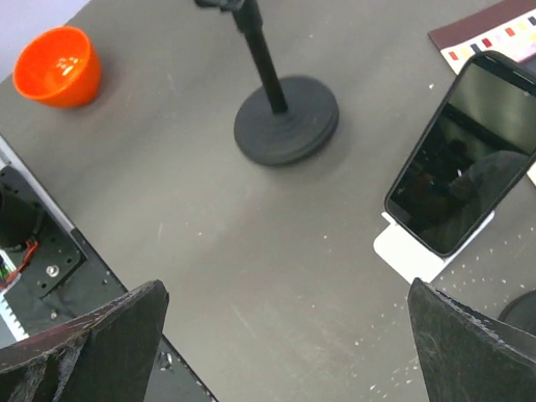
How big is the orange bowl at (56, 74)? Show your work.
True size ≈ 10.8 cm
Edge pixels: (21, 53), (99, 79)
Size in pixels = √((99 - 21)² + (79 - 53)²) = 82 px
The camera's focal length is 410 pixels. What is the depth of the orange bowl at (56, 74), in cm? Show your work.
Distance = focal length · true size / size in pixels = 410 · 10.8 / 82 = 54.0 cm
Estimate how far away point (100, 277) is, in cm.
46.5
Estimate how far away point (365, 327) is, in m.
0.390
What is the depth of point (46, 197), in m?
0.520
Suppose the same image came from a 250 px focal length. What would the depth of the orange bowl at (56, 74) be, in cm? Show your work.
Distance = focal length · true size / size in pixels = 250 · 10.8 / 82 = 32.9 cm
